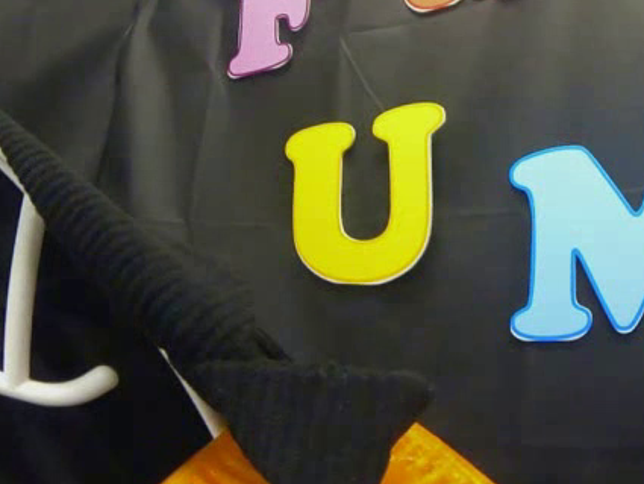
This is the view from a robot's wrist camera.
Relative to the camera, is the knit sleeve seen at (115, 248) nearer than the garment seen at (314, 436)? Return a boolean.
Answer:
False
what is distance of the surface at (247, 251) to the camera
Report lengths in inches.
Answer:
36.4 in
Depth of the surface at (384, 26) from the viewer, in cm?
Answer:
80.1 cm
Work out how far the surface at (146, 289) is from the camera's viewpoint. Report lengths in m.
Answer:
0.138 m
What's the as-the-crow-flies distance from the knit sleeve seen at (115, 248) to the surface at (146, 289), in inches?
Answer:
0.7 in
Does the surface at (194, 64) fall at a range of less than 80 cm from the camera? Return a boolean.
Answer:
False
